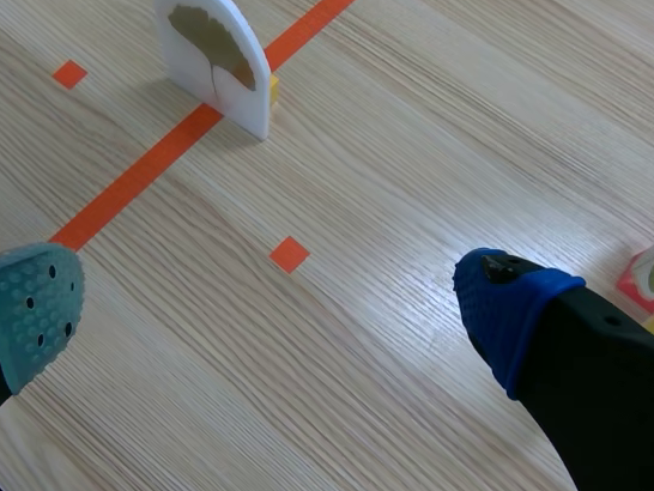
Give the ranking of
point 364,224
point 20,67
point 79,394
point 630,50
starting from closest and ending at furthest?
point 79,394 → point 364,224 → point 20,67 → point 630,50

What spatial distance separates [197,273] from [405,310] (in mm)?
137

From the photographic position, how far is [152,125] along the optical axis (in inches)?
13.27

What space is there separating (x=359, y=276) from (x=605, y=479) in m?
0.236

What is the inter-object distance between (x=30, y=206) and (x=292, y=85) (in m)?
0.205

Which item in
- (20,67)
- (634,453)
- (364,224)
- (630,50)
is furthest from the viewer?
(630,50)

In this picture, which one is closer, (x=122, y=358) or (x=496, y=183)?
(x=122, y=358)

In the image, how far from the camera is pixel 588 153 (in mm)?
355

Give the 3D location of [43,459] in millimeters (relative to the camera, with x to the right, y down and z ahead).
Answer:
(-161, 122, 256)

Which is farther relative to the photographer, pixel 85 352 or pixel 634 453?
pixel 85 352

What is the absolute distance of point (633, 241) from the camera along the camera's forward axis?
33.2cm

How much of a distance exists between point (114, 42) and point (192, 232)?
0.578 ft

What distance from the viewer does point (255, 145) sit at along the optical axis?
1.106ft

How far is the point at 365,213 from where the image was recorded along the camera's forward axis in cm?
32.5

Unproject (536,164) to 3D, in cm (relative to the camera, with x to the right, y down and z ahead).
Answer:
(15.4, -5.9, 34.8)

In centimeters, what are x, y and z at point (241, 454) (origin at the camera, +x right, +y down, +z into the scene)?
(-4.9, 12.0, 26.5)

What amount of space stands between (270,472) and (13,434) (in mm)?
150

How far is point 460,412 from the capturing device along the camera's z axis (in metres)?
0.283

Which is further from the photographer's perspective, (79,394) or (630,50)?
(630,50)

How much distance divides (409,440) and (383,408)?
23 millimetres

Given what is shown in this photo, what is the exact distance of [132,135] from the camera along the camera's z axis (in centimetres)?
33.3

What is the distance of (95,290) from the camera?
0.959 feet

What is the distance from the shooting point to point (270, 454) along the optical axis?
26.7cm
